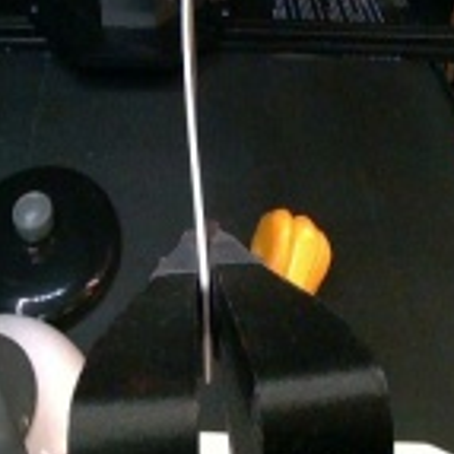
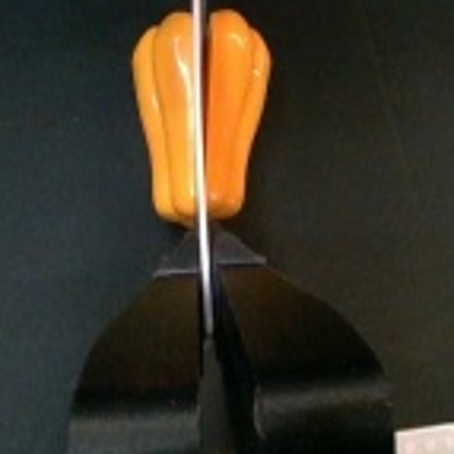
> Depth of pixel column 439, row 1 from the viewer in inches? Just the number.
8.7
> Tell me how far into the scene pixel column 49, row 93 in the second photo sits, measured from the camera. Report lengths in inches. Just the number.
7.5
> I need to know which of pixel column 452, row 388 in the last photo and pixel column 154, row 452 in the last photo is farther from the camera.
pixel column 452, row 388 in the last photo
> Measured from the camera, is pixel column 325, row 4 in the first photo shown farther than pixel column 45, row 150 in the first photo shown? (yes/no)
Yes.
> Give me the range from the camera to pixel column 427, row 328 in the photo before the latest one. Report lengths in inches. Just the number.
12.5
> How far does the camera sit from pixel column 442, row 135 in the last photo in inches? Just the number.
8.1
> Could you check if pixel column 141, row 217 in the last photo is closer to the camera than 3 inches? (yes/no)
No.
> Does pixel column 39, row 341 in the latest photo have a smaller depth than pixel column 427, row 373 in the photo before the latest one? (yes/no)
Yes.
